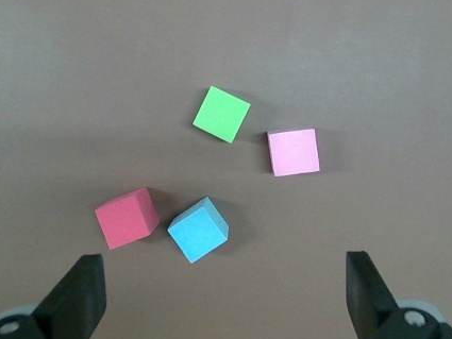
> To get the pink block at pixel (129, 218) sliding toward the green block at pixel (221, 115), which side of it do I hit, left or right, camera view?
left
> A hand reaching in from which edge of the photo is less likely to knock the pink block at pixel (129, 218), right or left?
right
> Camera's-eye view: which sideways move, right or left, would carry the gripper clear of the light blue block at pixel (200, 229)?
right
